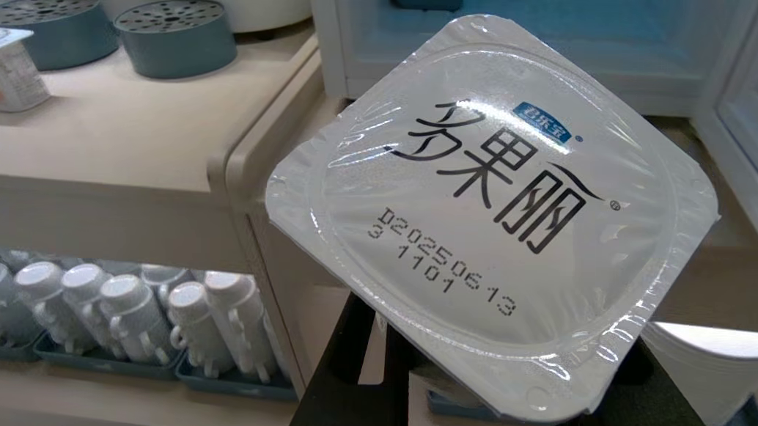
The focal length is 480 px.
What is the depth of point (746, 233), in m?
0.352
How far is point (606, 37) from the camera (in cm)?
47.5
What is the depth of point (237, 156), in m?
0.367
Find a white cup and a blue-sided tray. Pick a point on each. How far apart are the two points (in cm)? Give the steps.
White cup: pixel (38, 279), depth ≈ 74.8 cm
Blue-sided tray: pixel (97, 360), depth ≈ 80.2 cm
Difference across the image ≈ 14.8 cm
Depth difference = 80.2 − 74.8 = 5.4 cm
Total distance = √(difference across the image² + depth difference²) = √(14.8² + 5.4²) = 15.8 cm
